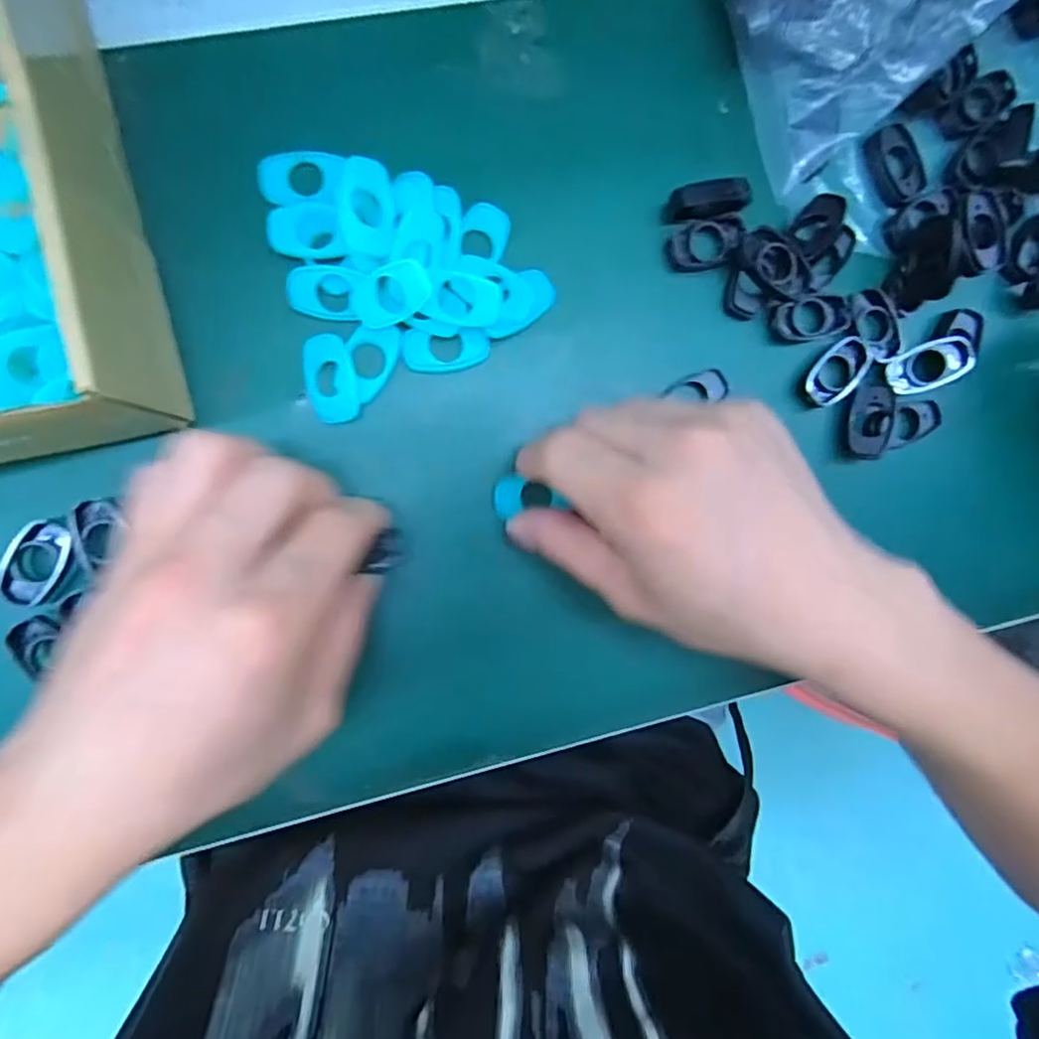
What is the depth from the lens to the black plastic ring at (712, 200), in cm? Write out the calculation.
Opposite edges: (662, 208), (752, 193)
Real size across the view: about 3.6 cm
Size in the image = sqrt((752 - 662)^2 + (208 - 193)^2) = 91 px
Focal length: about 620 px
Distance from the camera = focal length * real size / size in the image = 620 * 3.6 / 91 = 24.5 cm
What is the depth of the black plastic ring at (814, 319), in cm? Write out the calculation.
Opposite edges: (768, 327), (850, 310)
Real size across the view: about 3.5 cm
Size in the image = sqrt((850 - 768)^2 + (327 - 310)^2) = 84 px
Distance from the camera = focal length * real size / size in the image = 620 * 3.5 / 84 = 25.8 cm
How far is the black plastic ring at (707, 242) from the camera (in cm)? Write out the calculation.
Opposite edges: (663, 245), (740, 241)
Real size across the view: about 3.1 cm
Size in the image = sqrt((740 - 663)^2 + (245 - 241)^2) = 77 px
Distance from the camera = focal length * real size / size in the image = 620 * 3.1 / 77 = 25.0 cm
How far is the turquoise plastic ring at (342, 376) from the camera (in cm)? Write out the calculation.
Opposite edges: (322, 334), (339, 423)
Real size across the view: about 3.4 cm
Size in the image = sqrt((339 - 322)^2 + (423 - 334)^2) = 91 px
Distance from the camera = focal length * real size / size in the image = 620 * 3.4 / 91 = 23.2 cm
